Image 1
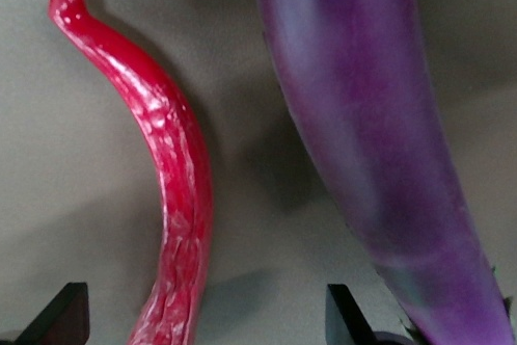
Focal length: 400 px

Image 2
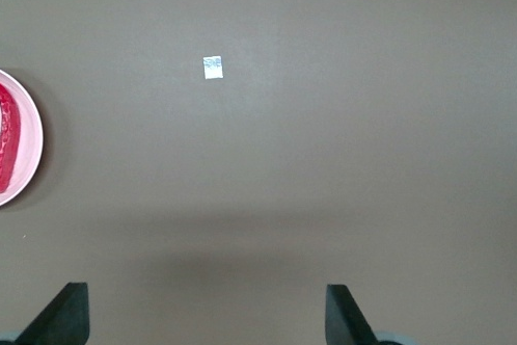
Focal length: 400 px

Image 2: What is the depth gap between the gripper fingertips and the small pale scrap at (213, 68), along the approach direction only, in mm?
397mm.
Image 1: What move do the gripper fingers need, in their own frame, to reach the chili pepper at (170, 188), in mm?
That's 12mm left, 48mm up and 20mm back.
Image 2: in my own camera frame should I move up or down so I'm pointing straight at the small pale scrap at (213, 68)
Should be up.
